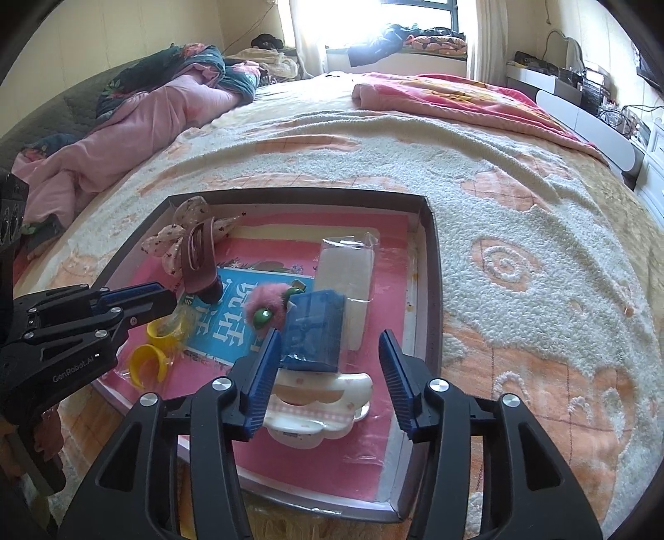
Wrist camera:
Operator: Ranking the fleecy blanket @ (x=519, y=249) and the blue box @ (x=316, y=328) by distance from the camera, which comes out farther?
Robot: The fleecy blanket
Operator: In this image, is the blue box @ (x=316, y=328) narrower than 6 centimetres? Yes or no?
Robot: Yes
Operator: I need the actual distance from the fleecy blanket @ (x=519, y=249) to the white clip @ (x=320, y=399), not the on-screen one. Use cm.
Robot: 21.6 centimetres
